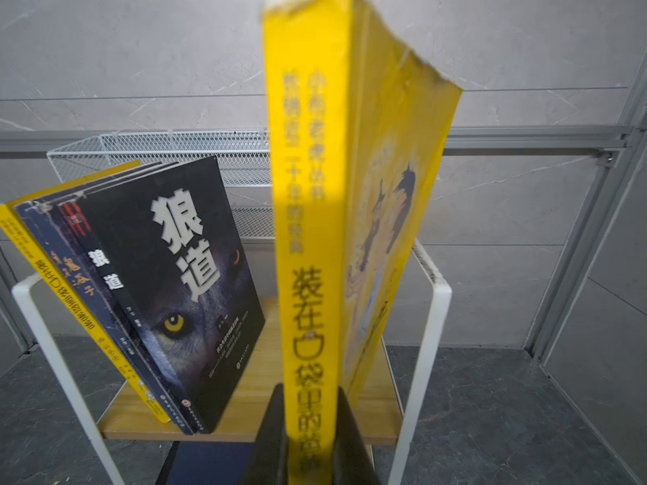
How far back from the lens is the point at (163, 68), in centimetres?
42.7 cm
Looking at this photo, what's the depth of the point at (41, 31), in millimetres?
406 mm
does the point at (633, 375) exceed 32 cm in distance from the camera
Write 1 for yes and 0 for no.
1
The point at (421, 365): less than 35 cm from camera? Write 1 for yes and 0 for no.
1
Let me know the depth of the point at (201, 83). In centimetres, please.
43.6 cm
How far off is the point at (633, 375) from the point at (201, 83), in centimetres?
83.4 cm
